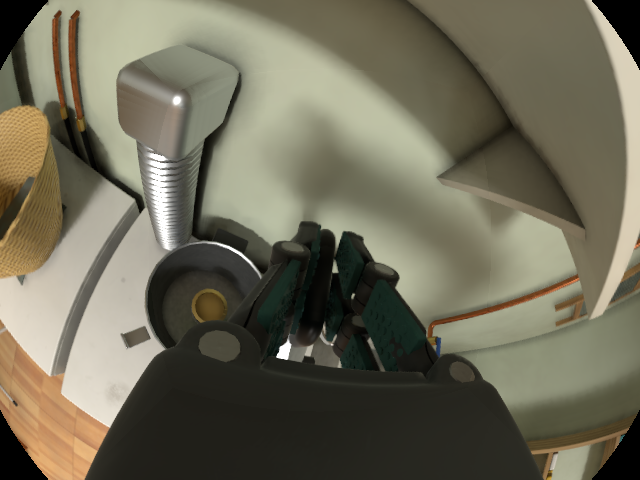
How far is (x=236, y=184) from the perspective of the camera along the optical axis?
36.3cm

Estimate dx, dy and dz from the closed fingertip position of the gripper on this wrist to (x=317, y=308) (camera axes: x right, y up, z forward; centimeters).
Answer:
(-0.3, -1.7, -1.1)

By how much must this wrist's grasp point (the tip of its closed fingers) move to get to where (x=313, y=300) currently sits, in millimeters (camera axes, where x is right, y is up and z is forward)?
(-5, -13, -8)

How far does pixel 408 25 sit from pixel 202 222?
56.5 centimetres

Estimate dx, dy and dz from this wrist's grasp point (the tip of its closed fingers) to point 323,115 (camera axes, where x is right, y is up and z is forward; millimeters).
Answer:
(3, 168, 103)

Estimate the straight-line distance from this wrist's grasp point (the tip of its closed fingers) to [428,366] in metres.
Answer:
0.09

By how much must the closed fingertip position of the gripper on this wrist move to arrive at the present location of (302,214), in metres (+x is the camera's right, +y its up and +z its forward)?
(-0.033, 0.066, 0.261)

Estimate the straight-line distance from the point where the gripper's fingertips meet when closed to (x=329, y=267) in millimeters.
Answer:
8

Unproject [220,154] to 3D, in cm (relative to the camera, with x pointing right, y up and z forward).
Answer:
(-16.2, 14.0, 31.2)

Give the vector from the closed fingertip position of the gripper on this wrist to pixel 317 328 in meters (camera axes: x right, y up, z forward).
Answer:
(-0.003, -0.028, -0.014)

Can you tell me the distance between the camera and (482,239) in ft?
1.03

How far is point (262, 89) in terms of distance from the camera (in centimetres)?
21.4

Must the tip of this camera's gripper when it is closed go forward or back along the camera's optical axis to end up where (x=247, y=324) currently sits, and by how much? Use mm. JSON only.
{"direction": "back", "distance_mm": 79}

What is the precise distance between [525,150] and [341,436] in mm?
261

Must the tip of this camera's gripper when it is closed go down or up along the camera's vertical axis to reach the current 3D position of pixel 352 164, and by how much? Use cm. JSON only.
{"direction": "up", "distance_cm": 12.2}

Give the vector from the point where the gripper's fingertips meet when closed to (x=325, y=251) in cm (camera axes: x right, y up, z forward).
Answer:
(0.2, 1.4, 0.9)

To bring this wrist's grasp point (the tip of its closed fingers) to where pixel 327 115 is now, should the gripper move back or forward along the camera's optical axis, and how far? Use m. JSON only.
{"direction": "forward", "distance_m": 0.102}

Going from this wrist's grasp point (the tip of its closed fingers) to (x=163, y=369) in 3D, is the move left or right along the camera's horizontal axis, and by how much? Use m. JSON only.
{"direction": "left", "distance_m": 0.026}

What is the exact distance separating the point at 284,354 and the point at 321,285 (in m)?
0.07

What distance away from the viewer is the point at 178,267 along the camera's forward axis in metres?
0.39
